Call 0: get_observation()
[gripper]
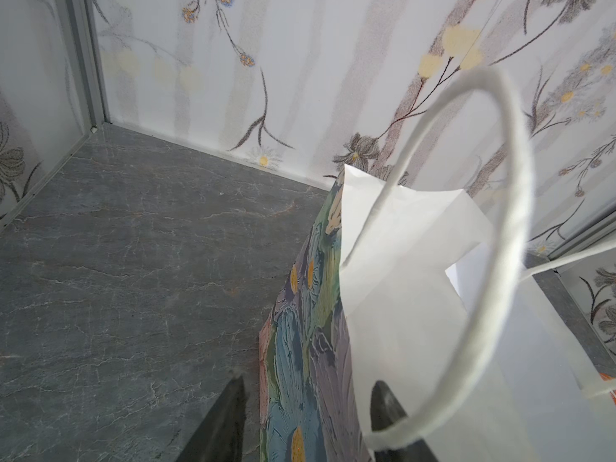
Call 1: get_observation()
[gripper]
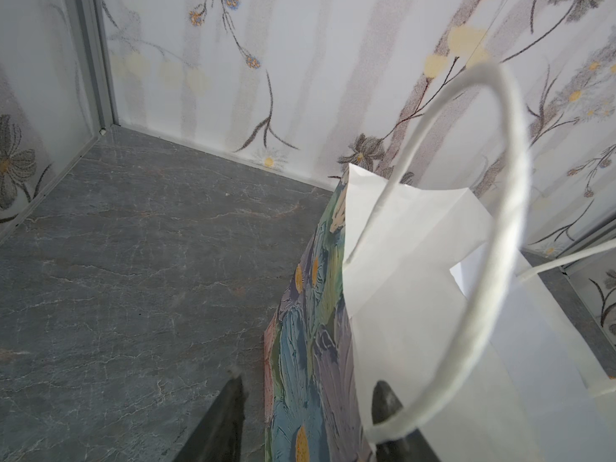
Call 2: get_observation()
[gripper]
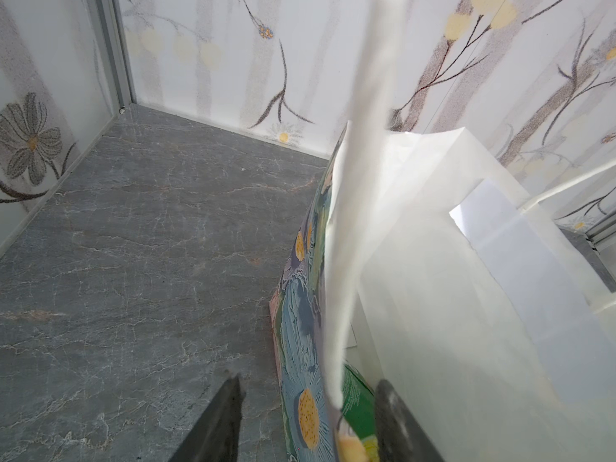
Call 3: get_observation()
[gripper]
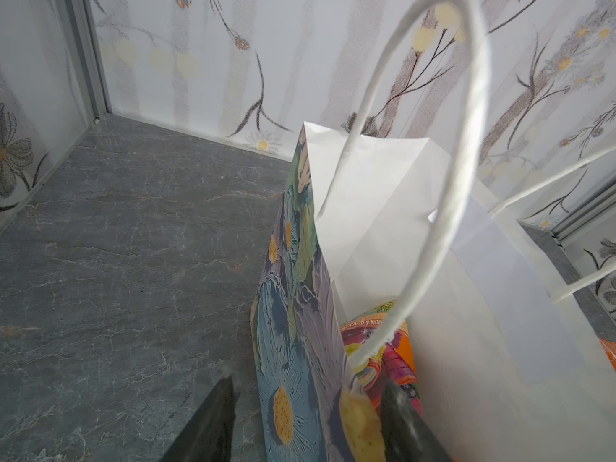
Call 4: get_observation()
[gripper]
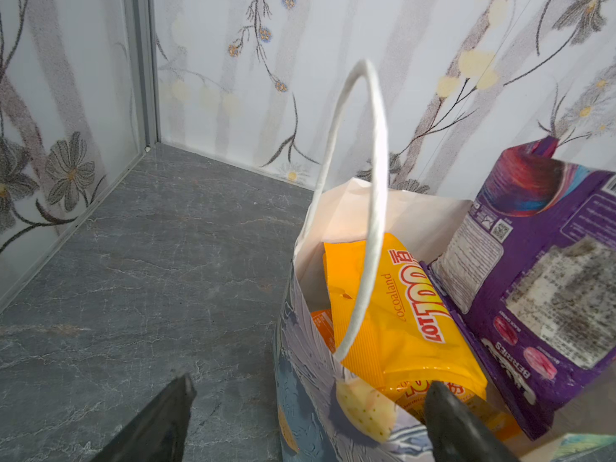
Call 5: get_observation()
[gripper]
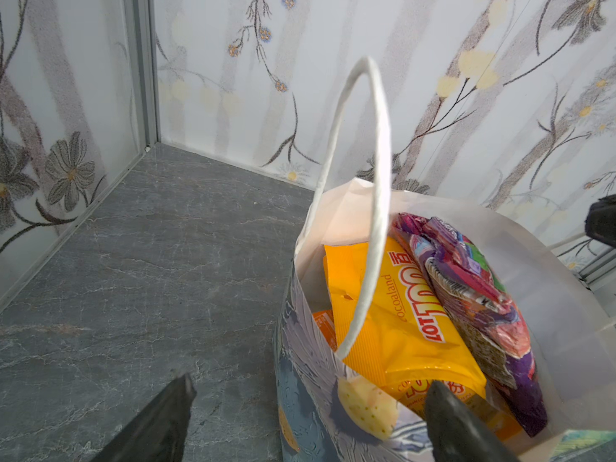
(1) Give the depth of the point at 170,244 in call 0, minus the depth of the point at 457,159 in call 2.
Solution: 20.7 centimeters
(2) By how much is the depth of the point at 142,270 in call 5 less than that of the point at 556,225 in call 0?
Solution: 37.9 centimeters
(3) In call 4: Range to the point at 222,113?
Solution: ~58.2 centimeters
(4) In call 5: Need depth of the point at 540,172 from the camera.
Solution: ~64.2 centimeters
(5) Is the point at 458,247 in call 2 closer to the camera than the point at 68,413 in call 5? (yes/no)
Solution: yes
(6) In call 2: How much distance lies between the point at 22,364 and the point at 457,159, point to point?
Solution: ~42.0 centimeters
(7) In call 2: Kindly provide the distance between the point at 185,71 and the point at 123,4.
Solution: ~11.7 centimeters
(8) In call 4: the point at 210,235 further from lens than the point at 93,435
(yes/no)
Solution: yes
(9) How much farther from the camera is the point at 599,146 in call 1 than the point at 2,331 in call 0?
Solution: 32.3 centimeters
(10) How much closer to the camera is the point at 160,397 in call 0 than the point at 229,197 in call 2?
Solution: 16.8 centimeters
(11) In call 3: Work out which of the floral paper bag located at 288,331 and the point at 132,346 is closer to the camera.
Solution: the floral paper bag located at 288,331
